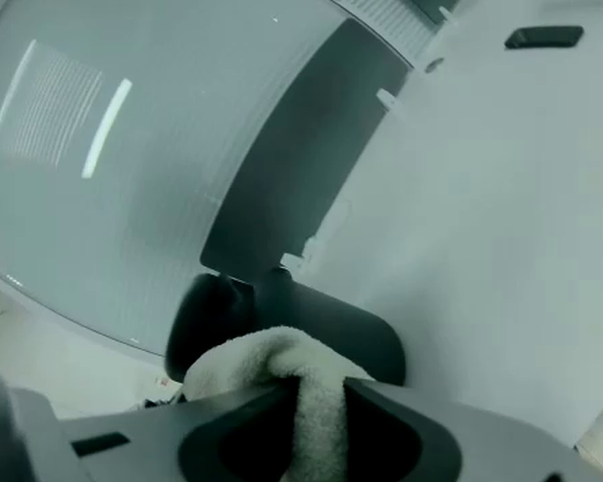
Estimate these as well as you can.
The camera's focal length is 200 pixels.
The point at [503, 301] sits 12.4 centimeters from the camera.
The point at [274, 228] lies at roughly 53.7 centimeters from the camera.
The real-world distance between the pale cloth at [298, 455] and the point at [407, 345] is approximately 16.7 centimeters.
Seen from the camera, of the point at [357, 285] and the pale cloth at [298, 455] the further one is the point at [357, 285].
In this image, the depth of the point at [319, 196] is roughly 55.0 centimeters.
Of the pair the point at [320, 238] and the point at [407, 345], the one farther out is the point at [320, 238].
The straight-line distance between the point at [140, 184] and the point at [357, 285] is 58.2 centimeters.
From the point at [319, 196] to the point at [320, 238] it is 11.4 centimeters.
